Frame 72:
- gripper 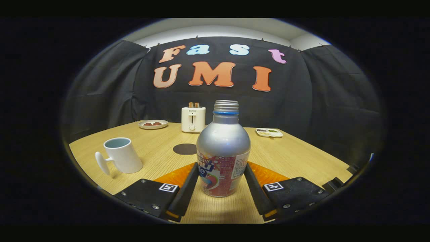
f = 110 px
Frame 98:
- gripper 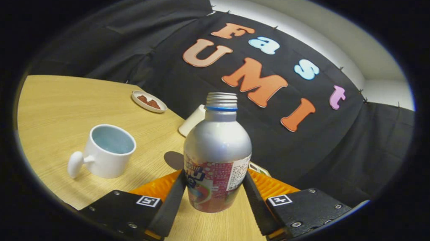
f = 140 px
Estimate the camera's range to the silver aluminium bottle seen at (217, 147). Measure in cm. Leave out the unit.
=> 10.7
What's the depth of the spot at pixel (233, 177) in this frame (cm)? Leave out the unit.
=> 11.5
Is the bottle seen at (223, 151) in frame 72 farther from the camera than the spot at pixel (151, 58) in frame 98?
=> No.
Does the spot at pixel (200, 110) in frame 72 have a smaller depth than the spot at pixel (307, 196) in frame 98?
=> No.
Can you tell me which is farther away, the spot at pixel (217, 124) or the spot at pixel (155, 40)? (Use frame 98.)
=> spot at pixel (155, 40)
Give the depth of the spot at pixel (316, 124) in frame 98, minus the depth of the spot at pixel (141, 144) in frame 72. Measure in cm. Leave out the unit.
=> 42.4
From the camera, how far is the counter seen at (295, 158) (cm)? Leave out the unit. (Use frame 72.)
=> 30.1
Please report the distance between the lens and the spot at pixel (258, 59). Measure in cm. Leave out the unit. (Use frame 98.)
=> 83.0
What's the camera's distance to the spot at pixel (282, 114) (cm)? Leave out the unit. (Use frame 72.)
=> 79.3
